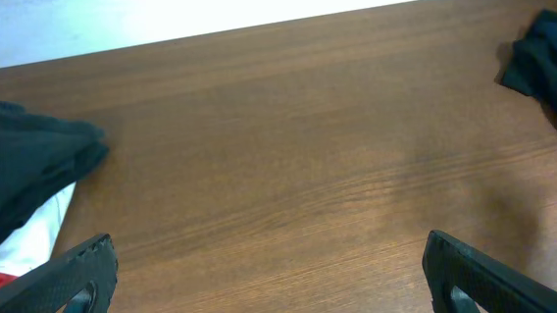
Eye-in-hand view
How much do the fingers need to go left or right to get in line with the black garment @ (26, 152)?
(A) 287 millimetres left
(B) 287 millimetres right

A

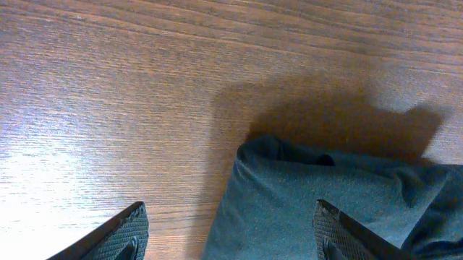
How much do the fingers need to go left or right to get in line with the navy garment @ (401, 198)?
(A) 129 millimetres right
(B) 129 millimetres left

A

